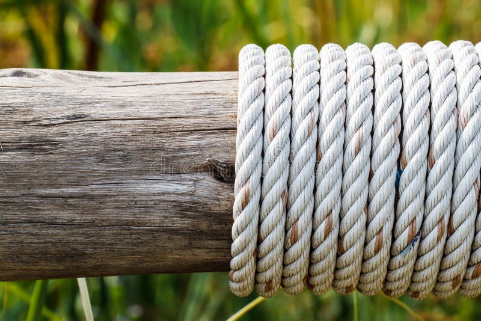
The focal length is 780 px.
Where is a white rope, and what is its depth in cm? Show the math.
Pixel: (436, 169)
Opposite edges: (425, 297), (445, 46)
Apparent size = sqrt((445 - 425)**2 + (297 - 46)**2) = 252 px
Real size ~ 17.0 cm
Depth = focal length * real size / apparent size = 780 * 17.0 / 252 = 52.6 cm
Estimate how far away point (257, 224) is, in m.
0.521
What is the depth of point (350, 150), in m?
0.524
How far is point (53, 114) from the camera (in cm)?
52.8
